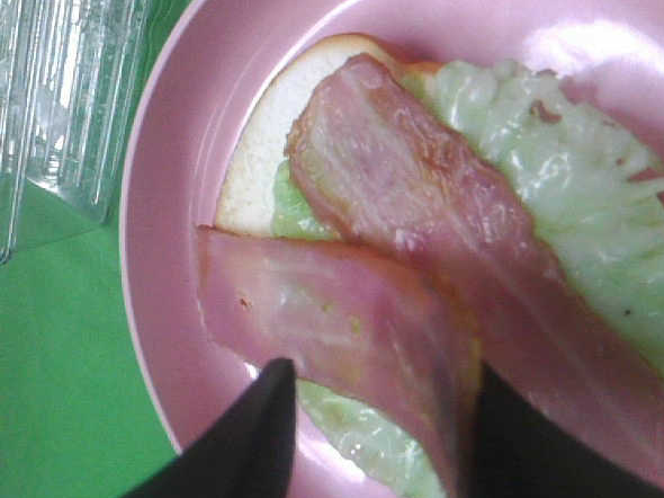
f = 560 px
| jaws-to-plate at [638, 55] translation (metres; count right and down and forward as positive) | 0.062, -0.072, 0.046 |
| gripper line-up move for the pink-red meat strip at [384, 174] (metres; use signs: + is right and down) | 0.002, -0.045 |
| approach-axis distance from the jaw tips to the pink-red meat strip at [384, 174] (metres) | 0.044 |
